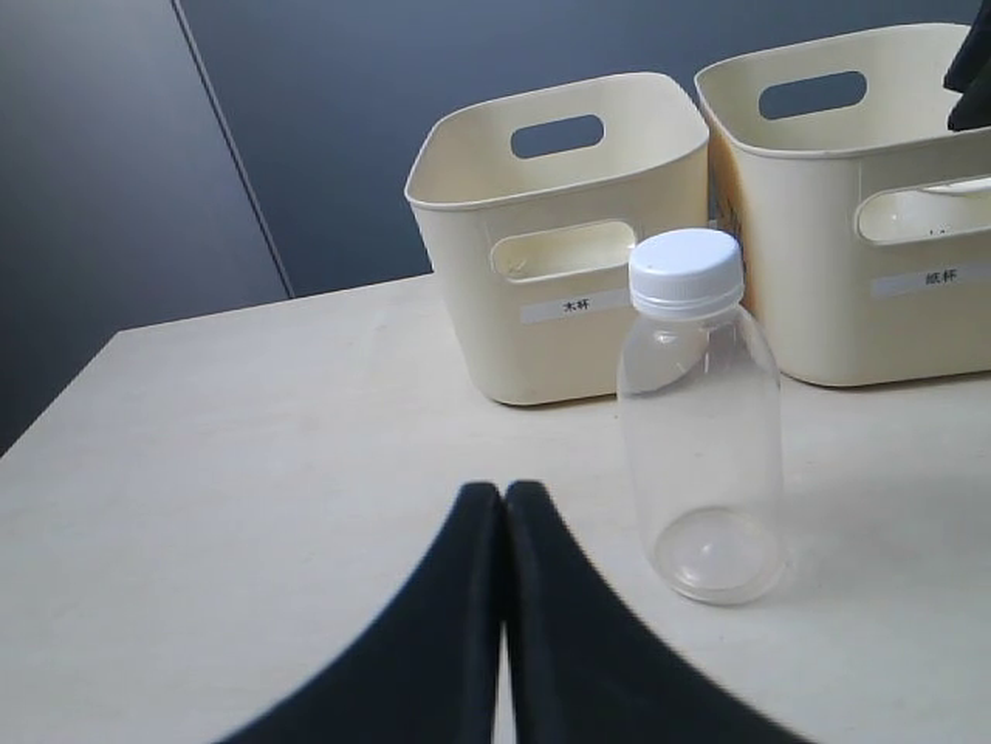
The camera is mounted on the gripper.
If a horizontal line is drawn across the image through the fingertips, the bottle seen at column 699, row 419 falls above it.
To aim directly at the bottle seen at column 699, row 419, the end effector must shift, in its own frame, down.
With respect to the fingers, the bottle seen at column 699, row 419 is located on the right.
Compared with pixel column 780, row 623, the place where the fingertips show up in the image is higher.
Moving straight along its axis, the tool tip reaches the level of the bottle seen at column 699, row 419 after 6.7 inches.
